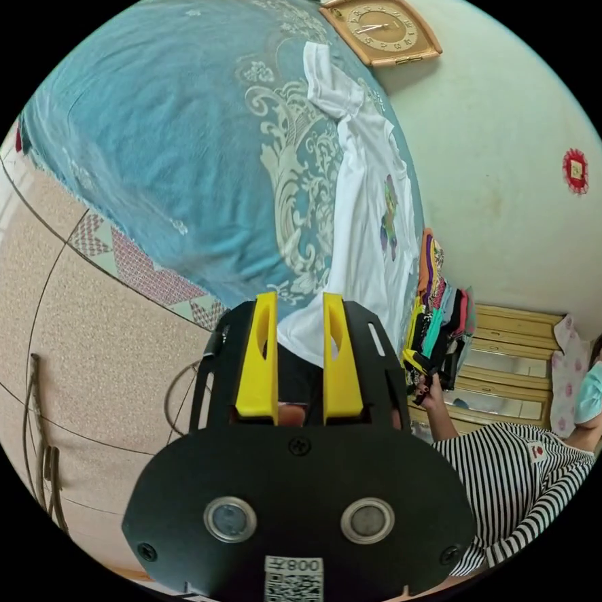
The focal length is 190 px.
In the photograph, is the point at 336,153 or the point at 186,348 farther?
the point at 186,348

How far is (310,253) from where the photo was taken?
0.39 metres

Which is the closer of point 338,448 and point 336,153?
point 338,448

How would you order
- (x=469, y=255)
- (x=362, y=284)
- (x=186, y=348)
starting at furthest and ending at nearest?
(x=469, y=255), (x=186, y=348), (x=362, y=284)

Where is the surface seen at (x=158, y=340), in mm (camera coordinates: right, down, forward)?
(-808, 225, 890)

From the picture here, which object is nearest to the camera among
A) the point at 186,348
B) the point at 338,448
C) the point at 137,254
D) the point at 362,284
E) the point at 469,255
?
the point at 338,448

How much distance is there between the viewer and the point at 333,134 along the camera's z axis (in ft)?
1.22

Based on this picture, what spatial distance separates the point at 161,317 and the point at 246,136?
1.04 meters

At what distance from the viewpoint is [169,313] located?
932 millimetres

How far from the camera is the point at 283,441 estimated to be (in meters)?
0.05

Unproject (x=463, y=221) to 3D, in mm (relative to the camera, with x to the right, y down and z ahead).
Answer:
(1351, -664, 1155)

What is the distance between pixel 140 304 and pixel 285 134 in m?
1.04

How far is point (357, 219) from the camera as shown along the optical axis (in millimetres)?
470

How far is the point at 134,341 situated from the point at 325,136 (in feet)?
4.00

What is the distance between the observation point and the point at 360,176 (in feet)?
1.49

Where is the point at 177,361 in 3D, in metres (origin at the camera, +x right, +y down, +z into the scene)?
(-0.743, 0.362, 0.974)

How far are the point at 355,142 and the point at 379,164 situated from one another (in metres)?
0.20

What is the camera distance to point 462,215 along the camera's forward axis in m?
1.12

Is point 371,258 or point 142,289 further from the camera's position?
point 142,289

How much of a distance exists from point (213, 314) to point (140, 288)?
470mm

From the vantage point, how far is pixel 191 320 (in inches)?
40.68

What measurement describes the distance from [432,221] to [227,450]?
1907 mm

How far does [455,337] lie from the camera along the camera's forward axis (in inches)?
58.53
